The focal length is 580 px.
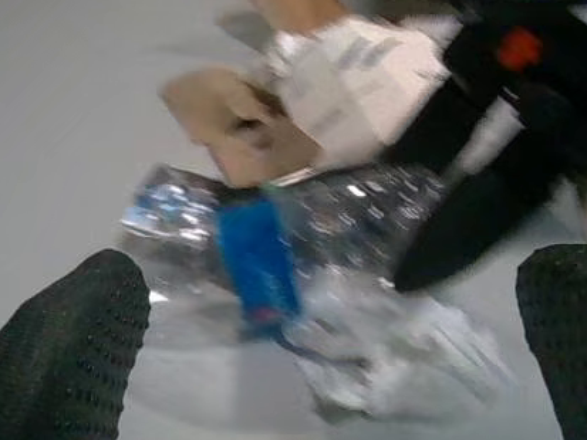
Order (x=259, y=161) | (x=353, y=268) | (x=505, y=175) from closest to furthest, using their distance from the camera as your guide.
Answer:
(x=505, y=175) < (x=353, y=268) < (x=259, y=161)

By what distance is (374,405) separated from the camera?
8.44 inches

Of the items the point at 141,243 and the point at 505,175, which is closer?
the point at 505,175

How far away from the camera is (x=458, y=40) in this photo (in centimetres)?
22.1

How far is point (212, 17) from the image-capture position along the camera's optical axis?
19.77 inches

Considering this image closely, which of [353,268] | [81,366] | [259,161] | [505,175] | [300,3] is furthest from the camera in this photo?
[300,3]

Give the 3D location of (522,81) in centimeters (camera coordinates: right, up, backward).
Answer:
(7.6, 4.6, -19.5)

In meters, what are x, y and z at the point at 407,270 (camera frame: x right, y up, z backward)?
(0.040, -0.018, -0.205)

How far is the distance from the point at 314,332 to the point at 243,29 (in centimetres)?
32.5

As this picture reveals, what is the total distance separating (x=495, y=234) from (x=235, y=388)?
4.41 inches

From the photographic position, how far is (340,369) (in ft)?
0.743

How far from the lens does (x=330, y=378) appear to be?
224 millimetres

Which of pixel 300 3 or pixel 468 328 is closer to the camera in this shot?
pixel 468 328

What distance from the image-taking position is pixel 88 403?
0.072 m

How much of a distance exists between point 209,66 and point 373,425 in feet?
1.014

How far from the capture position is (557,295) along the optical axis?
0.088 m

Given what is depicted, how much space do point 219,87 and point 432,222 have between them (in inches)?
8.96

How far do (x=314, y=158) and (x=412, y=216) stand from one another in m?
0.079

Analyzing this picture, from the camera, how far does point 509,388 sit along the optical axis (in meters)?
0.218

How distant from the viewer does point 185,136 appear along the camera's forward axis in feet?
1.192

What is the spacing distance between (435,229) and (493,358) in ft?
0.211

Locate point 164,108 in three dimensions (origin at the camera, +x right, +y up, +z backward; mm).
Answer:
(-88, 75, -390)
